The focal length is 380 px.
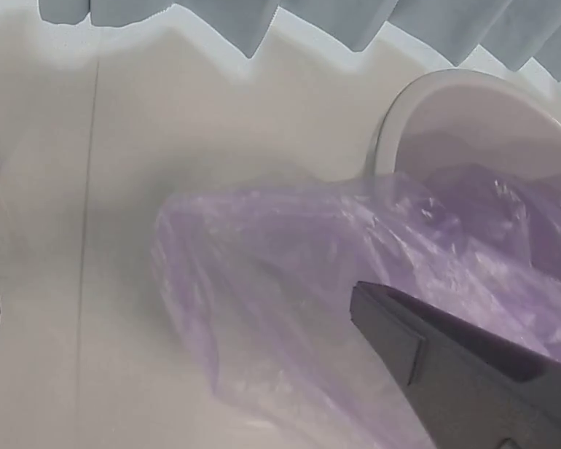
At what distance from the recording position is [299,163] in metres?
0.452

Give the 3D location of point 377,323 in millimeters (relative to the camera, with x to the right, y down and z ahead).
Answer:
(25, 26, 102)

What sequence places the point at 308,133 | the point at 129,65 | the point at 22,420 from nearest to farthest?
1. the point at 22,420
2. the point at 129,65
3. the point at 308,133

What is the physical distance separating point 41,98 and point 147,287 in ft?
0.792

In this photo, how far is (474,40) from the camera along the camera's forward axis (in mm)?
570

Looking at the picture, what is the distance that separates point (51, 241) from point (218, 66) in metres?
0.306

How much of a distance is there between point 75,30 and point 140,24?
0.094 m

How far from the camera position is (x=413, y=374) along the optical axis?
8.8 centimetres

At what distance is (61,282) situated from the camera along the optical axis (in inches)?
11.86

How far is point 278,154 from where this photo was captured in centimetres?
44.5

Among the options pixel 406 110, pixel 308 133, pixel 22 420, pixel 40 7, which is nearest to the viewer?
pixel 406 110

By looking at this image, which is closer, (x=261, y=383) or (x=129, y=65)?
(x=261, y=383)

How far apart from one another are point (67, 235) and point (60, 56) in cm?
23.4

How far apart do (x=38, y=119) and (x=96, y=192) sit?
11.2 centimetres

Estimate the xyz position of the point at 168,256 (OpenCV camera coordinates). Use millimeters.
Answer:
(-101, 33, 348)

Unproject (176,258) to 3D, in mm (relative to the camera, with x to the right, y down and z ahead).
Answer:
(-94, 34, 350)

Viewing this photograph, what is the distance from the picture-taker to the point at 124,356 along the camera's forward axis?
1.005ft

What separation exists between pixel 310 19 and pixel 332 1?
0.156 ft

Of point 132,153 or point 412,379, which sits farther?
point 132,153

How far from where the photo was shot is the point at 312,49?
0.549 metres

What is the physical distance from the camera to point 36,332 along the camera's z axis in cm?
27.9

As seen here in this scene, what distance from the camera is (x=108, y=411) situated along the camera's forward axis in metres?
0.287
